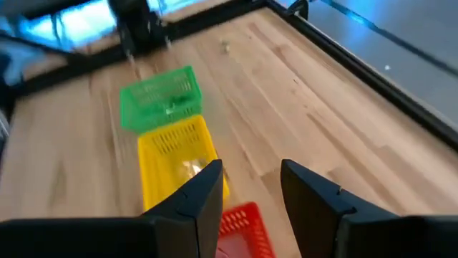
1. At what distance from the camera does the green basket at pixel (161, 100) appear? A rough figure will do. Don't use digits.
fifty centimetres
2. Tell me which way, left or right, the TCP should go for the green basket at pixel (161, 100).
left
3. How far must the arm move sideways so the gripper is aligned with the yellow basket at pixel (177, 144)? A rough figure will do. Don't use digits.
left: eleven centimetres
